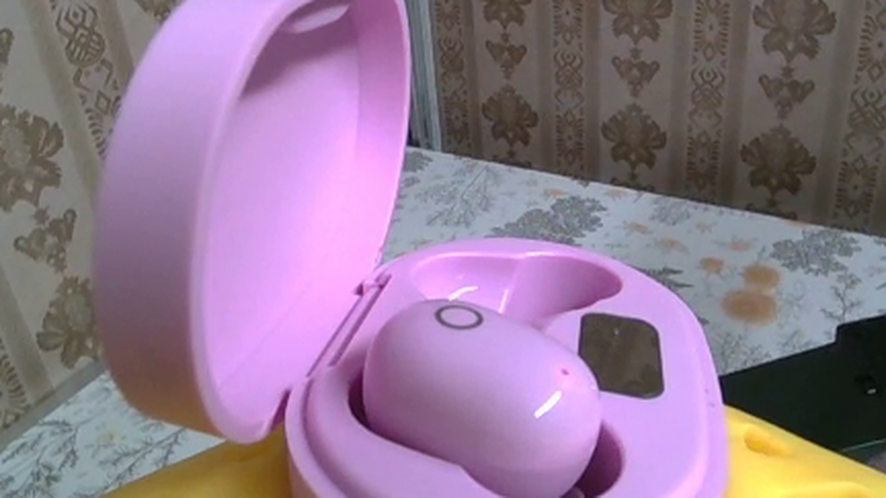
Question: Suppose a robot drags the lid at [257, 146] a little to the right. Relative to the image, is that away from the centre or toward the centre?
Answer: toward the centre

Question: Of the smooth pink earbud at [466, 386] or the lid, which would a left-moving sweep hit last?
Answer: the lid

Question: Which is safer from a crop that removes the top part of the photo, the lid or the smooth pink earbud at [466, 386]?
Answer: the smooth pink earbud

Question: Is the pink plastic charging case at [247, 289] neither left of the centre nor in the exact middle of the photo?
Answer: no

